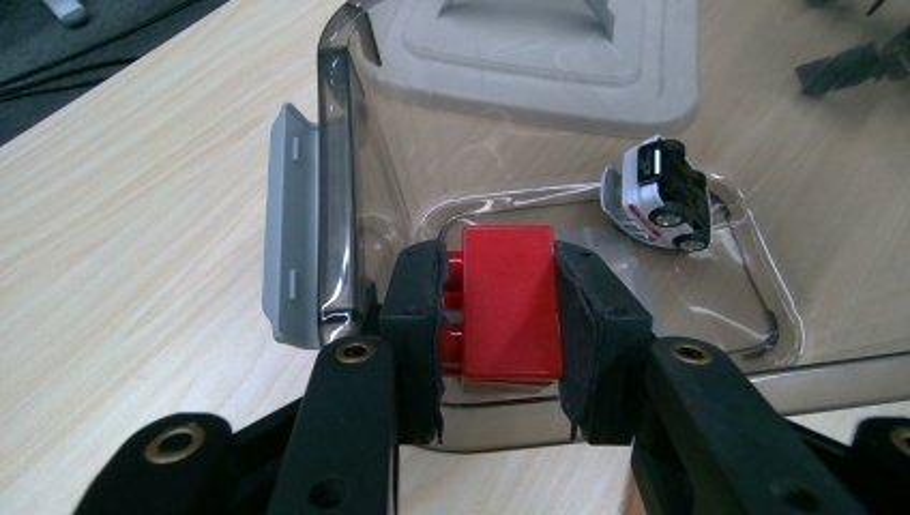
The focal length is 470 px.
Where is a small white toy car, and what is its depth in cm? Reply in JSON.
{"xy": [659, 194], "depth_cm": 21.5}
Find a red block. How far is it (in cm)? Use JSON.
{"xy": [511, 299], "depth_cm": 10.2}
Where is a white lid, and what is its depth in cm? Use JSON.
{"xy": [537, 54], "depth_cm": 32.1}
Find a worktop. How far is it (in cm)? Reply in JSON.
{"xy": [129, 215], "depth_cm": 28.2}
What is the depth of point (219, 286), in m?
0.260
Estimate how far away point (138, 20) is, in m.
1.291
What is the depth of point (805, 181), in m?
0.284
